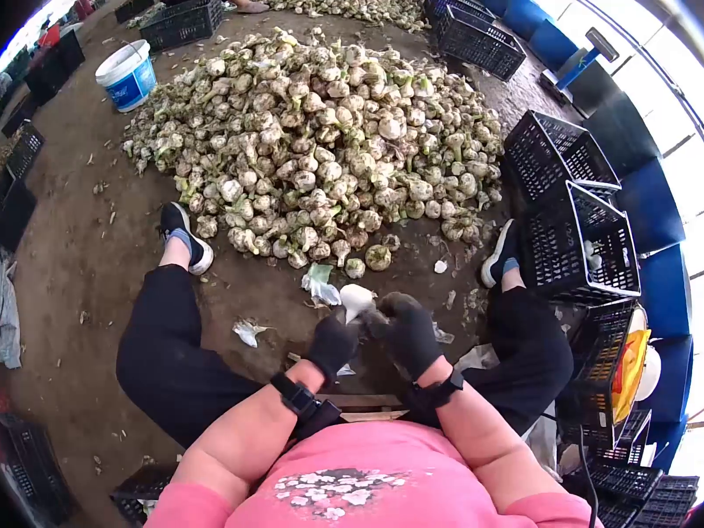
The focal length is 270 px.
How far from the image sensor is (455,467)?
226 millimetres

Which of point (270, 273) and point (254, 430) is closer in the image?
point (254, 430)

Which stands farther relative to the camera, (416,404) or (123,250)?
(123,250)

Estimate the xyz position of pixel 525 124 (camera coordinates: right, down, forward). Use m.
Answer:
(0.579, -0.475, 0.684)

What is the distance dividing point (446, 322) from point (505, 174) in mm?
588

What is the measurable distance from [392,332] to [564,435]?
78.7cm

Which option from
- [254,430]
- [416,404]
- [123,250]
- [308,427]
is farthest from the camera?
[123,250]

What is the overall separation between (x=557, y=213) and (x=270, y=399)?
82.1cm

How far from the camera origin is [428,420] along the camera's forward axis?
0.353 metres

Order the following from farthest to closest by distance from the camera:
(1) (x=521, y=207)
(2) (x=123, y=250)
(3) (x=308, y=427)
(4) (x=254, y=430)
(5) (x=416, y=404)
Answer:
(1) (x=521, y=207) > (2) (x=123, y=250) > (5) (x=416, y=404) > (3) (x=308, y=427) > (4) (x=254, y=430)

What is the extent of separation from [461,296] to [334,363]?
523 millimetres

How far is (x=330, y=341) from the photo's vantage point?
364 millimetres

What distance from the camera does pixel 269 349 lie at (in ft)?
2.013

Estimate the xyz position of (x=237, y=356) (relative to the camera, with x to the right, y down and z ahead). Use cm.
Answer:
(-28.5, 22.6, 60.2)

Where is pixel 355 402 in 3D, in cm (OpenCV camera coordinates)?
(0.8, 32.7, 58.4)

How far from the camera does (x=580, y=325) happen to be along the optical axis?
2.261 ft

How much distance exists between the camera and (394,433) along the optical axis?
0.942 feet

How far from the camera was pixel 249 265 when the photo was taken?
659 mm

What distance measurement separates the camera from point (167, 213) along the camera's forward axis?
0.640 metres

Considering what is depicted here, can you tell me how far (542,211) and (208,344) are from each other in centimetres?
101.9

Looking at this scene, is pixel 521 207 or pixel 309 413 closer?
pixel 309 413

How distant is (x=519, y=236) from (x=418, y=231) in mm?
356

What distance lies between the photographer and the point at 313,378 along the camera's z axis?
33.2 cm
